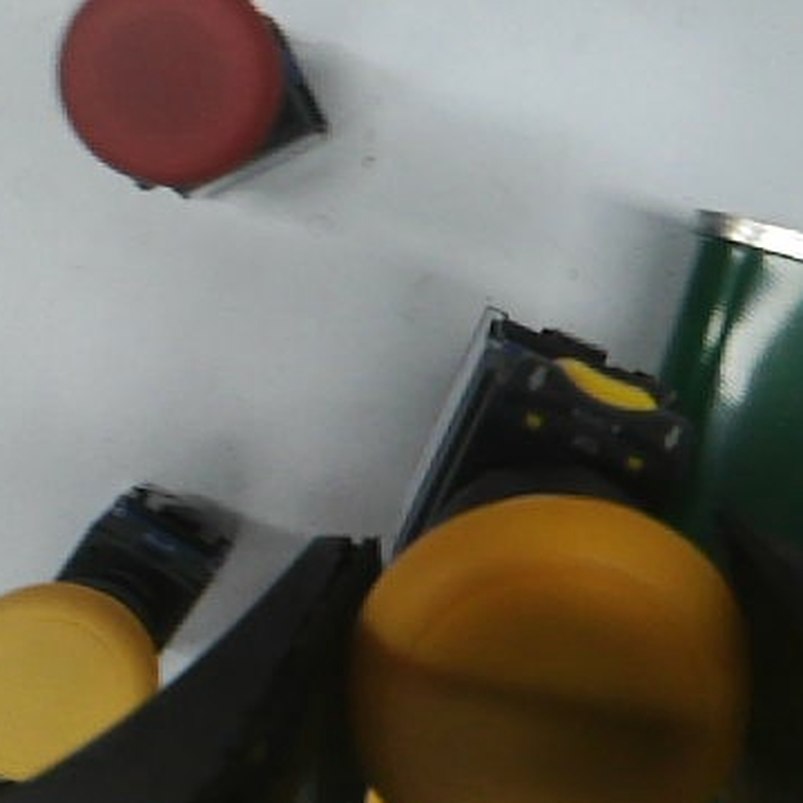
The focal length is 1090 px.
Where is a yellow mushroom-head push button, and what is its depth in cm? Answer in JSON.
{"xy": [552, 654], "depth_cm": 10.0}
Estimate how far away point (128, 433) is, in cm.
27.4
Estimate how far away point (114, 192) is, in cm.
26.7
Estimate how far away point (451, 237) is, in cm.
27.6
